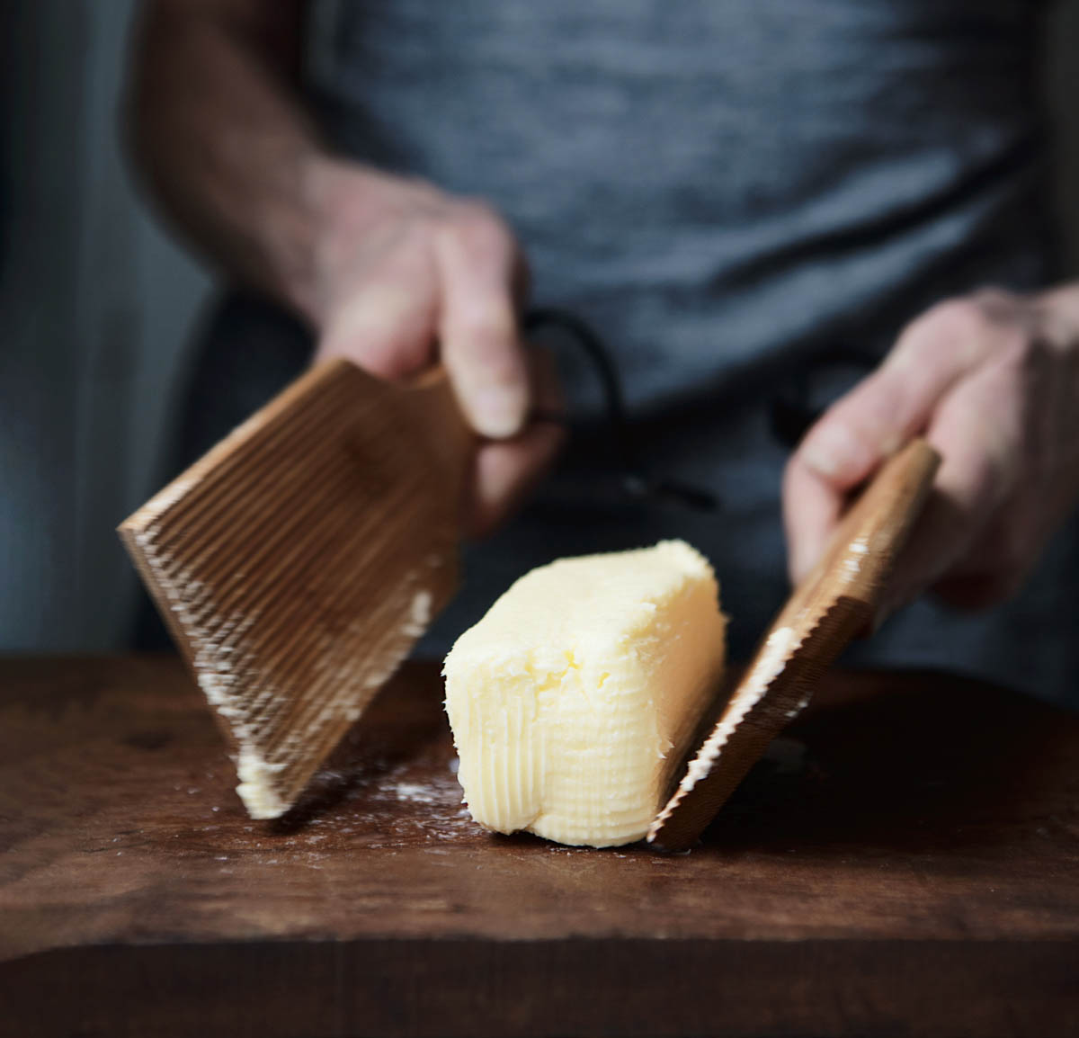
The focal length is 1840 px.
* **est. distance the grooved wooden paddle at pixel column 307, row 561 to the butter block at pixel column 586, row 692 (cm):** 11
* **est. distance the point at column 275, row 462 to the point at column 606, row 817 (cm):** 15
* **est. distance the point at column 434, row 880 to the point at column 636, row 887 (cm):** 5
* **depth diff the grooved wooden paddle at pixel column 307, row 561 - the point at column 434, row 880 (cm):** 8
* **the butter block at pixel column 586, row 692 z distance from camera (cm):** 49
